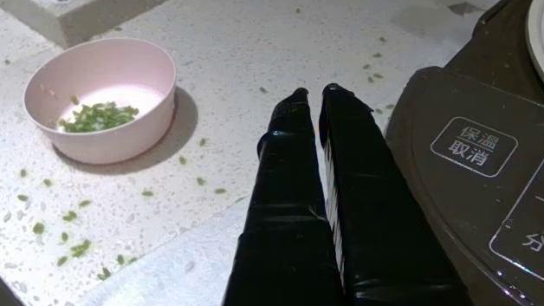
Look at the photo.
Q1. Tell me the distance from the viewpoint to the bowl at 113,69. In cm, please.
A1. About 48.0 centimeters.

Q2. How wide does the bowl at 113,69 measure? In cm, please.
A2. About 12.0 centimeters.

